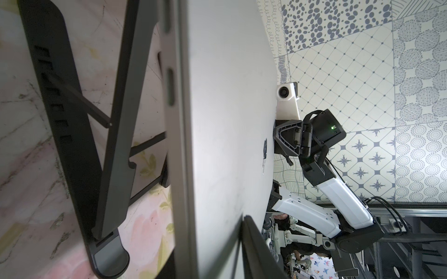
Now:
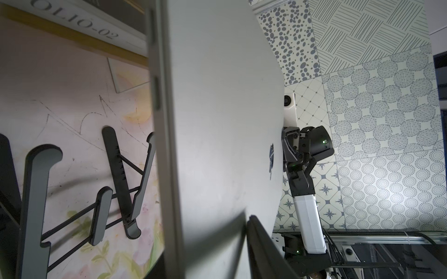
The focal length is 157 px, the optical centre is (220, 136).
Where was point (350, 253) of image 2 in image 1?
[399, 226]
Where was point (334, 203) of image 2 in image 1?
[385, 173]
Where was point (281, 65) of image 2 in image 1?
[340, 10]
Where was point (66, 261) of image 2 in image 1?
[137, 202]
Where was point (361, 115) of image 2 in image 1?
[438, 70]
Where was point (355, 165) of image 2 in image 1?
[419, 130]
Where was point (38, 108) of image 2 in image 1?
out of view
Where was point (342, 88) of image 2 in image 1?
[417, 36]
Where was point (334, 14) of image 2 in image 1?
out of view
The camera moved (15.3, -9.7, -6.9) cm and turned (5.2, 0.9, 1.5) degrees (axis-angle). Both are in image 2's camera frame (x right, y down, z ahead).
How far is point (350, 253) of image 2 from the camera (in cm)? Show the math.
In image 1: (399, 226)
Lens distortion: small, but non-square pixels can throw off triangulation
Depth by eye ≈ 67.3 cm
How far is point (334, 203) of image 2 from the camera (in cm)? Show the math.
In image 1: (385, 173)
Lens distortion: small
Without the rotation = (385, 173) rotated by (-5.2, -0.9, -1.5) degrees = (385, 183)
Disparity in x = 385 − 334 = 51 px
Pixels from centre = 385 − 220 = 165 px
Depth = (focal length × move right − pixels from centre × move ahead) ÷ disparity = (157 × 15.3 − 165 × (-6.9)) ÷ 51 = (2402.1 − (-1138.5)) ÷ 51 = 3540.6 ÷ 51 = 69.4 cm
